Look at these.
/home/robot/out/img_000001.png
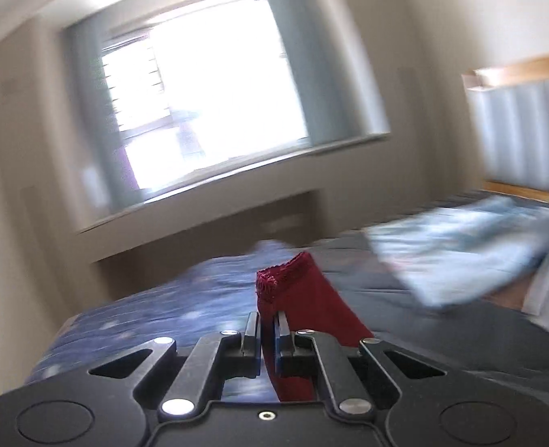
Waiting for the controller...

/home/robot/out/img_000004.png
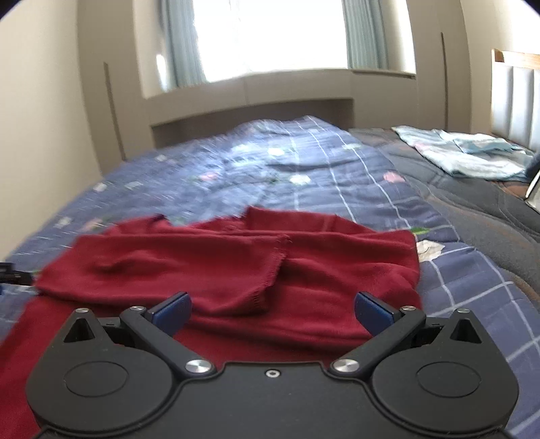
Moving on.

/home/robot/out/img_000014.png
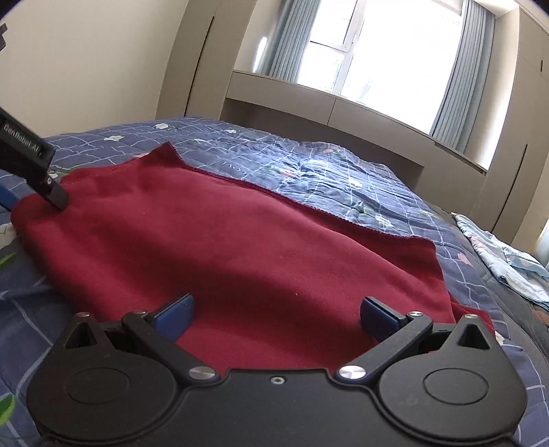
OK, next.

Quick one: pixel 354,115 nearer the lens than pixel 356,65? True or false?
true
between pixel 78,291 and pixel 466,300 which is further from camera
Pixel 466,300 is further.
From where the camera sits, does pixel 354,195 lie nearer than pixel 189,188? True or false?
false
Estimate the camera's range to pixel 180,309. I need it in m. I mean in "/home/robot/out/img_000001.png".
Roughly 0.89 meters from the viewpoint.
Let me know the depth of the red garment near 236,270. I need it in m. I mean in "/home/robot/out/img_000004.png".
Its depth is about 0.23 meters.
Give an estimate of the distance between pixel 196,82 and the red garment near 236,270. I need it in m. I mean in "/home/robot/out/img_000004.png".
Best guess: 2.03 meters.
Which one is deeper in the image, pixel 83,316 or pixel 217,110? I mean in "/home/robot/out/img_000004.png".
pixel 217,110
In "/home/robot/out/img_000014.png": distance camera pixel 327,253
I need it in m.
The camera is 0.21 meters from pixel 327,253.
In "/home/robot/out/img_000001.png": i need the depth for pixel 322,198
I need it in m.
Depth: 1.68 meters.
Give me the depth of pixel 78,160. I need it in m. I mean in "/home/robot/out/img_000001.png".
1.72 meters or so.
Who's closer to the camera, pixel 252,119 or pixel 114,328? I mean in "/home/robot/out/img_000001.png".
That's pixel 114,328.
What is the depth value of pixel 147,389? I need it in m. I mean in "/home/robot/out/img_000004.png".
Somewhere near 0.04 meters.
